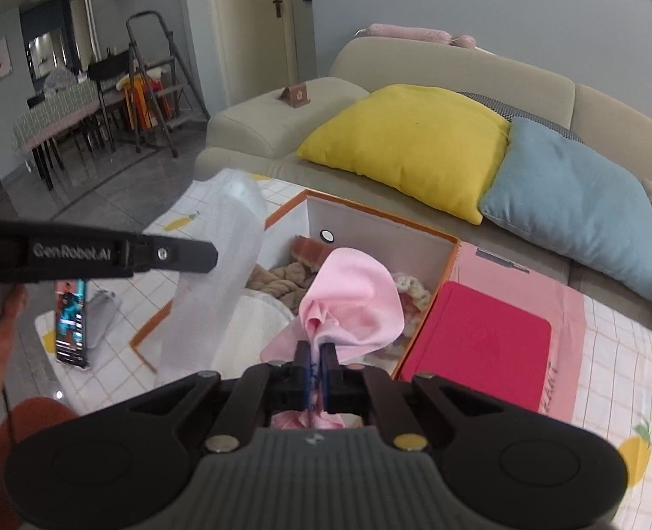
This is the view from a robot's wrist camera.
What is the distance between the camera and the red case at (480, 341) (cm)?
23.7 cm

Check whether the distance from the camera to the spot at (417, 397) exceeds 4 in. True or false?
false

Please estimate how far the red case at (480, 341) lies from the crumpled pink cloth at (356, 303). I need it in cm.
15.0 cm

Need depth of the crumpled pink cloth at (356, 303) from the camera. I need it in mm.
147 mm

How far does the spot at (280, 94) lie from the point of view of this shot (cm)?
94.8 cm

